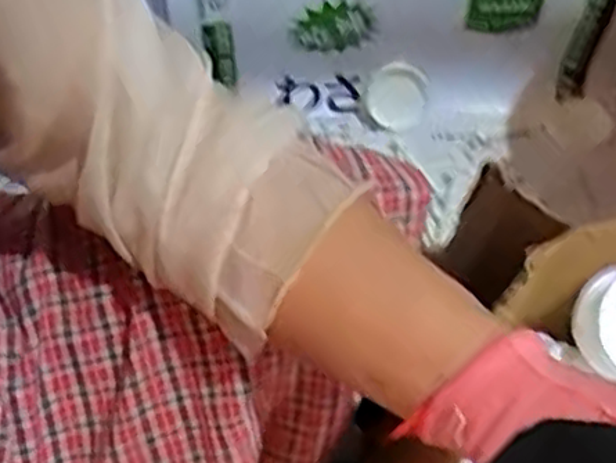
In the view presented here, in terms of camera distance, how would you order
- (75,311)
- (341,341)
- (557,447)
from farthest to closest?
1. (75,311)
2. (341,341)
3. (557,447)

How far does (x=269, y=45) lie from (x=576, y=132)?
40.7 centimetres

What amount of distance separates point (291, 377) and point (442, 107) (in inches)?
24.53

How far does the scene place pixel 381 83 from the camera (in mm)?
1025

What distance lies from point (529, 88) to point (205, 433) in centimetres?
70.8

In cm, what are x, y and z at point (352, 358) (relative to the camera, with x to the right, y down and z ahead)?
(1.9, 5.5, 37.1)

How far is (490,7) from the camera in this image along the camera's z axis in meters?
0.95

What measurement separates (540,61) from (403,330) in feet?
2.37

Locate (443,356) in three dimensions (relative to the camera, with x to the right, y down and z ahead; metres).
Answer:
(0.055, 0.051, 0.351)

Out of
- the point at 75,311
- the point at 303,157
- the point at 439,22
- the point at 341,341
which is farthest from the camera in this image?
the point at 439,22

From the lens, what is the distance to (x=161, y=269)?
40.2 centimetres

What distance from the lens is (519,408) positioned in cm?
33.6

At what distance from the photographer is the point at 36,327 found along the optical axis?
1.497 feet

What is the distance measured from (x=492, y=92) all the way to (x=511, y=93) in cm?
2.4

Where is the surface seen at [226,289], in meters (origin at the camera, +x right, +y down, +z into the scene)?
(-0.037, 0.026, 0.388)

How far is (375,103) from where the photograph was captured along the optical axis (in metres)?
1.04

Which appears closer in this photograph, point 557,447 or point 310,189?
point 557,447

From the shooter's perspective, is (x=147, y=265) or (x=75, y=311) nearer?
(x=147, y=265)

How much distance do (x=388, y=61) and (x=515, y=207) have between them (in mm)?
504

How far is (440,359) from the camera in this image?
0.35 m

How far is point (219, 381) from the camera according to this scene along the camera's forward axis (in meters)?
0.45

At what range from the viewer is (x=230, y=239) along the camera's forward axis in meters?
0.39

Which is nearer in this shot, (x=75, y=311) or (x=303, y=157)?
(x=303, y=157)
